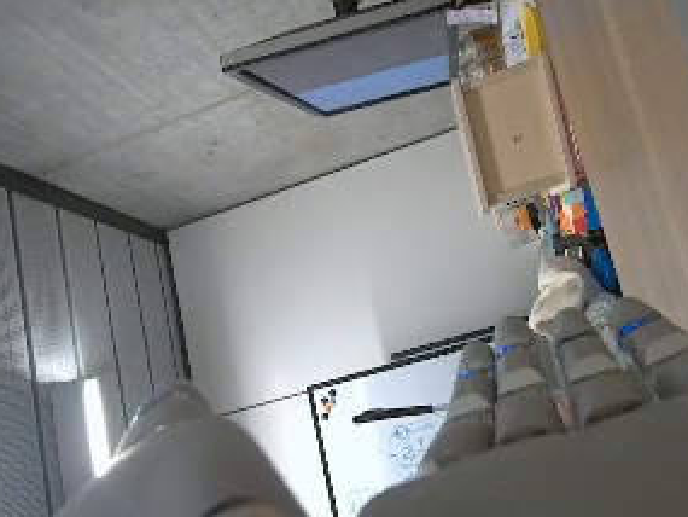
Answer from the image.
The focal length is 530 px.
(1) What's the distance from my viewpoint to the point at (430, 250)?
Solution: 234.5 centimeters
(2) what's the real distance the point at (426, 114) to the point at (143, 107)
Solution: 108.2 centimeters
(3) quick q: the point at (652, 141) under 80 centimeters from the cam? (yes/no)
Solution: yes
